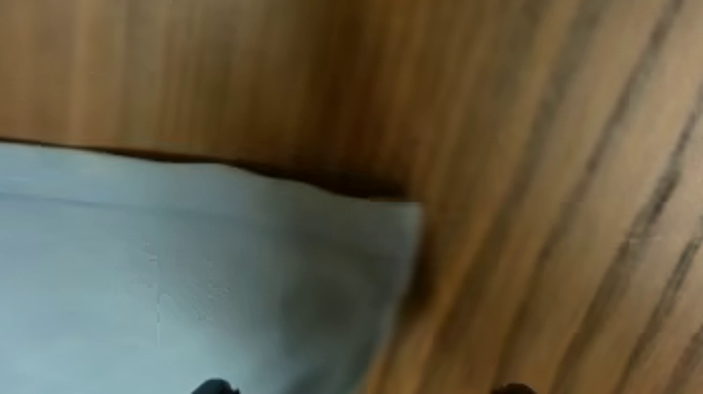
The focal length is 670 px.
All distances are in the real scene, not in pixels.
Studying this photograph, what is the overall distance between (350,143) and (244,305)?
3.5 cm

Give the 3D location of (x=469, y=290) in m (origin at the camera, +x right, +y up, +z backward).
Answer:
(0.020, -0.016, -0.113)

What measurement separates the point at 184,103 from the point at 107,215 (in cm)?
2.4

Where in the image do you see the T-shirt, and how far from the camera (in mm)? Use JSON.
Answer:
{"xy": [21, 301], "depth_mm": 119}

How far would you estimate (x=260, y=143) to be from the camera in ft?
0.34

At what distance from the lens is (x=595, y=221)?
0.346 feet

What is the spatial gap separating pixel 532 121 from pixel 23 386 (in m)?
0.10

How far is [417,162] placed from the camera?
0.10 m

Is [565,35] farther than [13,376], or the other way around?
[13,376]

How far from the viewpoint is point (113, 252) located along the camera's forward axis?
0.370ft

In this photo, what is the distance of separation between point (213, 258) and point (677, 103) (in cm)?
7.6

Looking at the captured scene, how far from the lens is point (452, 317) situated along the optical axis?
0.381 feet

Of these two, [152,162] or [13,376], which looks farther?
[13,376]

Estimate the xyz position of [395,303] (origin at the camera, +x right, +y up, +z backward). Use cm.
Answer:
(0.8, -1.8, -11.5)

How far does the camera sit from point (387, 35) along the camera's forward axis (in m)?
0.09

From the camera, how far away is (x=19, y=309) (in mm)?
120

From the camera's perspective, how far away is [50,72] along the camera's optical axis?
100mm

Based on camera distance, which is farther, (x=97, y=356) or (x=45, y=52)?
(x=97, y=356)
